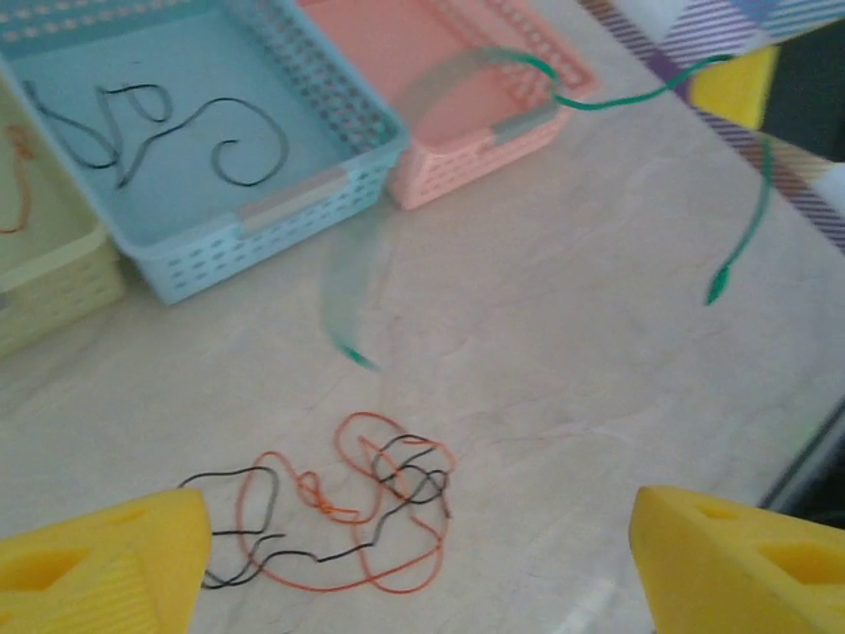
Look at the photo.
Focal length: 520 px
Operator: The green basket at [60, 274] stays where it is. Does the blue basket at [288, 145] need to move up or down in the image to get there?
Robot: Down
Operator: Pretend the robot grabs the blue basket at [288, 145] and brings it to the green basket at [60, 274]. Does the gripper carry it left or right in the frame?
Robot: Left
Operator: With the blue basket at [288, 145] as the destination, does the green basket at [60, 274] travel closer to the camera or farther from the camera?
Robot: Farther
